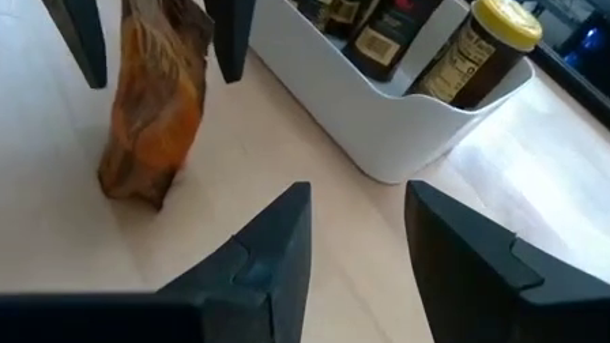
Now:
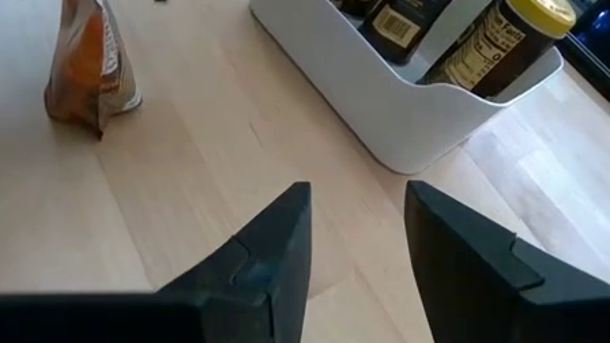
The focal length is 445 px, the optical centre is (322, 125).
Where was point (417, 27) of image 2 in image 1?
[397, 46]
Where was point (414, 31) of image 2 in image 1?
[395, 50]
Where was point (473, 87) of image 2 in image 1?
[451, 100]
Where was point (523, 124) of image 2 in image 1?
[507, 136]
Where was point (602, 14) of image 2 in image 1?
[591, 33]
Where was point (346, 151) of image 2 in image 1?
[332, 164]
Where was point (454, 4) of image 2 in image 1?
[432, 24]
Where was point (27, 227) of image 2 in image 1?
[29, 238]
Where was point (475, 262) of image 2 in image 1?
on the gripper
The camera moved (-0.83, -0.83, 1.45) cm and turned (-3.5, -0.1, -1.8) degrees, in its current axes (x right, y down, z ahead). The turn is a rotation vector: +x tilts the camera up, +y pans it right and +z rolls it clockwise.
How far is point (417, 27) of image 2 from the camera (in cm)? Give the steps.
In image 1: (397, 46)
Lens distortion: small
With the camera's turn undone = (397, 46) rotated by (3.5, 0.1, 1.8) degrees = (402, 20)
Parallax in x = 402 − 417 = -15 px
Pixels from centre = 402 − 322 = 80 px
Depth = (focal length × move right − pixels from centre × move ahead) / parallax = (445 × (-0.83) − 80 × 1.45) / (-15) = (-369.35 − 116) / (-15) = -485.35 / (-15) = 32.4 cm
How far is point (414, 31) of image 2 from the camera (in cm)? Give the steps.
In image 1: (395, 50)
Lens distortion: small
With the camera's turn undone = (395, 50) rotated by (3.5, 0.1, 1.8) degrees = (399, 24)
Parallax in x = 399 − 414 = -15 px
Pixels from centre = 399 − 322 = 77 px
Depth = (focal length × move right − pixels from centre × move ahead) / parallax = (445 × (-0.83) − 77 × 1.45) / (-15) = (-369.35 − 111.65) / (-15) = -481 / (-15) = 32.1 cm
